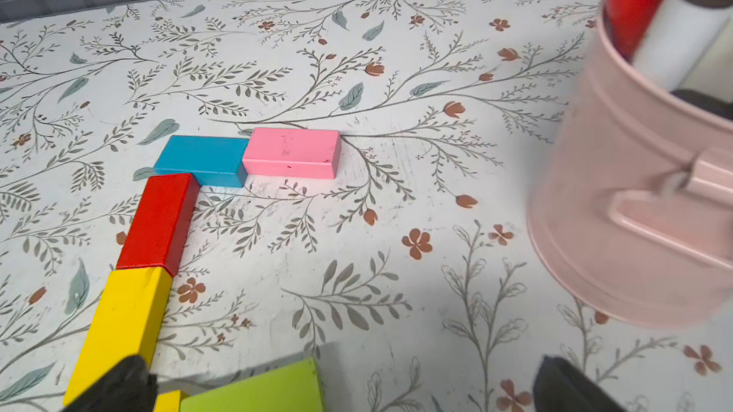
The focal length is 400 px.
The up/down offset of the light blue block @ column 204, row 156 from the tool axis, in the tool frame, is 3 cm down.
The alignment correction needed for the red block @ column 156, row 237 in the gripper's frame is 11 cm left and 5 cm down.
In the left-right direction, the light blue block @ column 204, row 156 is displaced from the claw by 10 cm left.
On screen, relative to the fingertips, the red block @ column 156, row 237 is higher.
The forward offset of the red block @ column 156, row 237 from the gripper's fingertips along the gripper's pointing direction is 12 cm.
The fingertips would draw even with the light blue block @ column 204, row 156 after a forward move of 17 cm.
